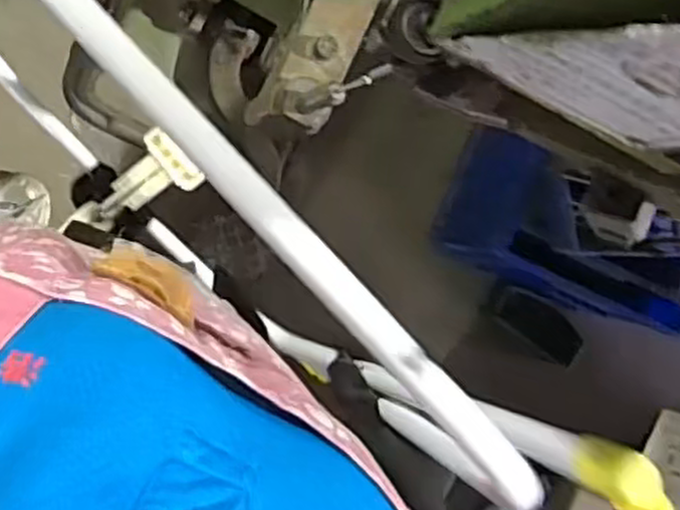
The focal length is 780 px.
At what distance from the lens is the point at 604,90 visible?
0.238 meters

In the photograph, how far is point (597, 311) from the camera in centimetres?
165.4

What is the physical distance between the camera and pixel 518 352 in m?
1.769

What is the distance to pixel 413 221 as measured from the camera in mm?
1667

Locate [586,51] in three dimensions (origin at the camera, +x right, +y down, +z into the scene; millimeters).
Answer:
(63, -55, 217)

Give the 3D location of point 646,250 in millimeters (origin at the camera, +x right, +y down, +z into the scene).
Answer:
(462, -20, 1363)

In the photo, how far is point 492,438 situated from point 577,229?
112.5cm

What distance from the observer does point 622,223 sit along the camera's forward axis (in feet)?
1.072

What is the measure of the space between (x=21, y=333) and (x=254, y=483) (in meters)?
0.091

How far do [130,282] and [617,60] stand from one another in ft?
0.646

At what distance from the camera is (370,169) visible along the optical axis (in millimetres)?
1600

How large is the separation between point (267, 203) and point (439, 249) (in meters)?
1.383

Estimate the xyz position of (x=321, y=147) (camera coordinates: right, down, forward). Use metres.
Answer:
(-0.041, -0.219, 1.567)

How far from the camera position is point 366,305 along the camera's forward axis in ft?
1.081

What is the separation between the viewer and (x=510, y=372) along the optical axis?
1.794m

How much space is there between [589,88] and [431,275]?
4.855 feet

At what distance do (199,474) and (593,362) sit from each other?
5.115 feet

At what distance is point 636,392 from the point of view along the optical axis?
1.697m
